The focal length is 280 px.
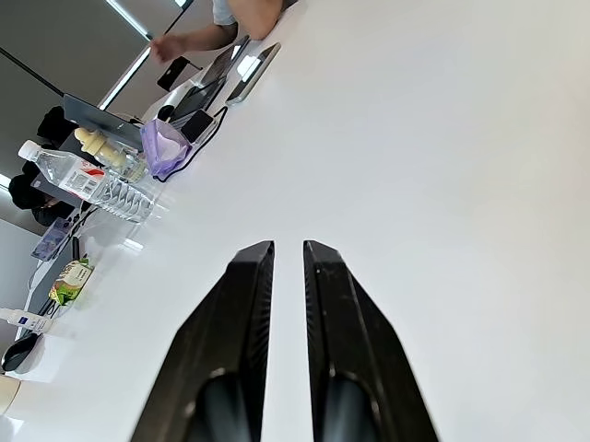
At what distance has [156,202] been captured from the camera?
57.9 centimetres

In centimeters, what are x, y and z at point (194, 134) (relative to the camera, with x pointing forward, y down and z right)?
(63.3, -23.0, -23.3)

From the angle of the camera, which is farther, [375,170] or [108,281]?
[108,281]

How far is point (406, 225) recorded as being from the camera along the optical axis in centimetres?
18.2

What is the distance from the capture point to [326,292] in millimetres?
66

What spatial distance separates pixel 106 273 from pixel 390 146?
0.571 metres

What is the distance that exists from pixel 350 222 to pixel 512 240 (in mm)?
100

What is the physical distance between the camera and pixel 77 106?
668 mm

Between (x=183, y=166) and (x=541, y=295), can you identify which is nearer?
(x=541, y=295)

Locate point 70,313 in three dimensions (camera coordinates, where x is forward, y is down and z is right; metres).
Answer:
(0.551, 0.153, -0.447)

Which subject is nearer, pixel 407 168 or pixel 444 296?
pixel 444 296

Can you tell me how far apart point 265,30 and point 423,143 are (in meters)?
0.741

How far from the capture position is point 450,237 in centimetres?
16.0

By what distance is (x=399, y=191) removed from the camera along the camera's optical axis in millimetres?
199

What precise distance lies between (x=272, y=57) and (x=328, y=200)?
48.6cm

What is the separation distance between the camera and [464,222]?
0.159m

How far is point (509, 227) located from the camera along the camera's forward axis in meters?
0.143

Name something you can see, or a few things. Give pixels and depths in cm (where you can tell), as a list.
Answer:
- water bottle (88, 184)
- laptop (219, 69)
- purple pouch (167, 148): 59.7 cm
